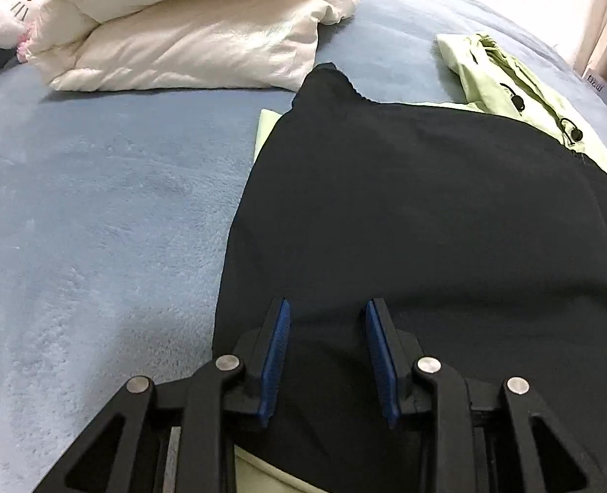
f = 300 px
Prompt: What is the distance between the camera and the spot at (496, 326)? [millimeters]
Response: 113 millimetres

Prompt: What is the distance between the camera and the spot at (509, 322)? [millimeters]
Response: 113 millimetres

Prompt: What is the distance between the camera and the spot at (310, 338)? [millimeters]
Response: 109 millimetres

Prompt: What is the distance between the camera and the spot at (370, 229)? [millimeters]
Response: 131 millimetres

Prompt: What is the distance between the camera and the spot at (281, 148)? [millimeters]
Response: 150 millimetres

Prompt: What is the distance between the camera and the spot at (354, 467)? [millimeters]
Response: 84 millimetres

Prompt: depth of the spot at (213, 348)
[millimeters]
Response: 103 millimetres

